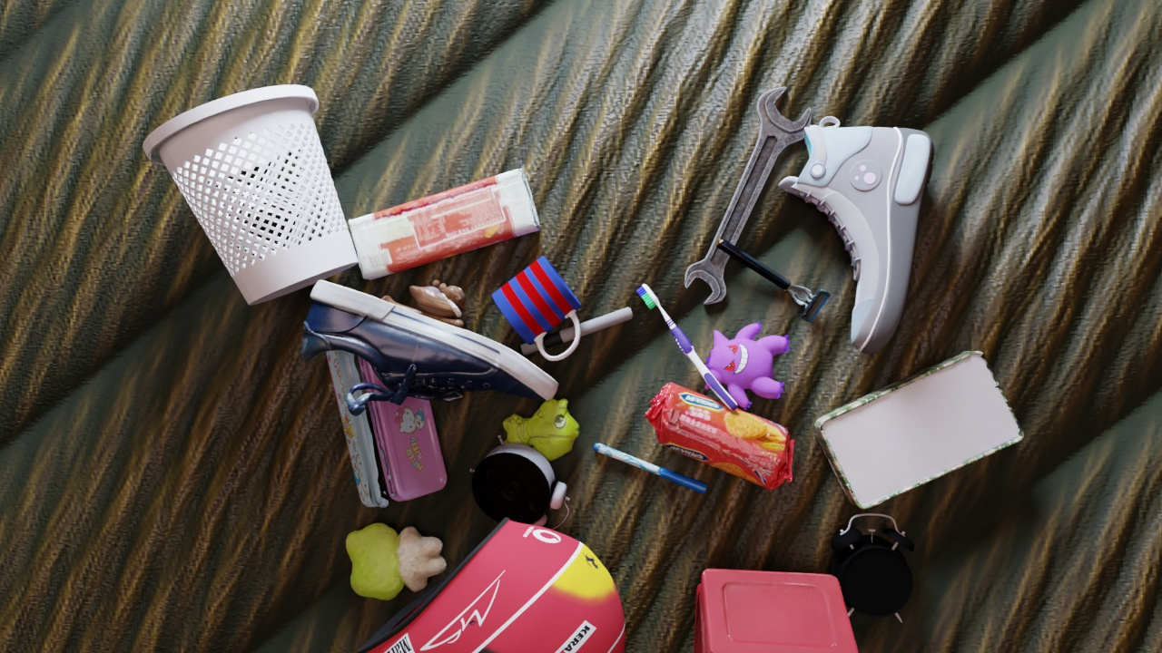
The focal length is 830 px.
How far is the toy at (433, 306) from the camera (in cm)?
100.0
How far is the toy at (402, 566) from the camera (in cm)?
99.4
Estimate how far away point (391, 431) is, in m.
0.960
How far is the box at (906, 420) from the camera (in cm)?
94.8
